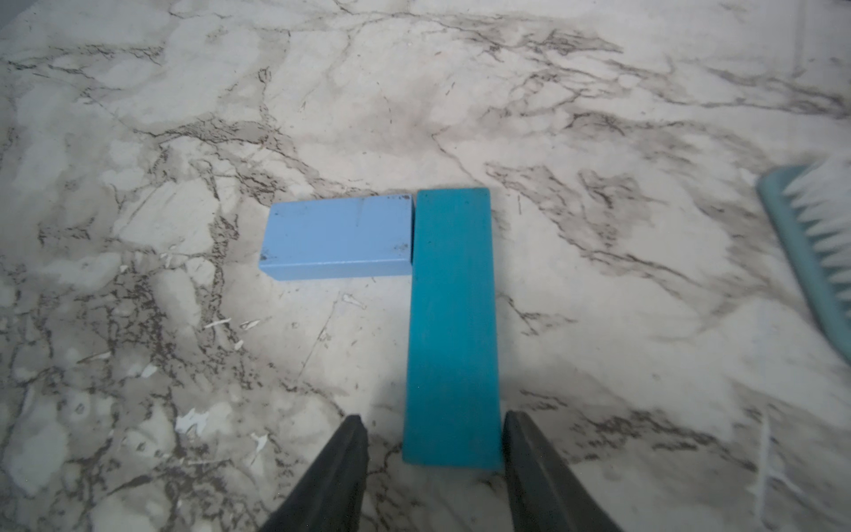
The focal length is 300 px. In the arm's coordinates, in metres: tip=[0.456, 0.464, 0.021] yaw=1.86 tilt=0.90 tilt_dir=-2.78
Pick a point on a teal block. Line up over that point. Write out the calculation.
Teal block: pixel (453, 420)
Going straight down, the gripper lands at: (429, 433)
Gap right in the picture ≈ 0.007 m
Gap up in the picture ≈ 0.004 m
Picture right, in the arm's axes = (cos(yaw), sin(yaw)) = (cos(1.86), sin(1.86)) = (-0.285, 0.958)
Picture up, in the arm's axes = (-sin(yaw), cos(yaw)) = (-0.958, -0.285)
Move = gap right × picture right + gap up × picture up = 0.007 × (-0.285, 0.958) + 0.004 × (-0.958, -0.285) = (-0.006, 0.006) m
New position = tip + move = (0.456, 0.464) + (-0.006, 0.006) = (0.450, 0.470) m
Distance to move = √((-0.006)² + 0.006²) = 0.008 m
Lined up before the move (within 0.02 m)? 0.008 < 0.02, so yes
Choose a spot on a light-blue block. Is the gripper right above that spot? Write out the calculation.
Light-blue block: pixel (347, 237)
Going straight down, the gripper lands at: (429, 433)
Gap right in the picture ≈ -0.031 m
Gap up in the picture ≈ 0.062 m
Picture right, in the arm's axes = (cos(yaw), sin(yaw)) = (cos(1.86), sin(1.86)) = (-0.285, 0.958)
Picture up, in the arm's axes = (-sin(yaw), cos(yaw)) = (-0.958, -0.285)
Move = gap right × picture right + gap up × picture up = -0.031 × (-0.285, 0.958) + 0.062 × (-0.958, -0.285) = (-0.051, -0.047) m
New position = tip + move = (0.456, 0.464) + (-0.051, -0.047) = (0.405, 0.417) m
Distance to move = √((-0.051)² + (-0.047)²) = 0.069 m
Lined up (within 0.02 m)? 0.069 ≥ 0.02, so no
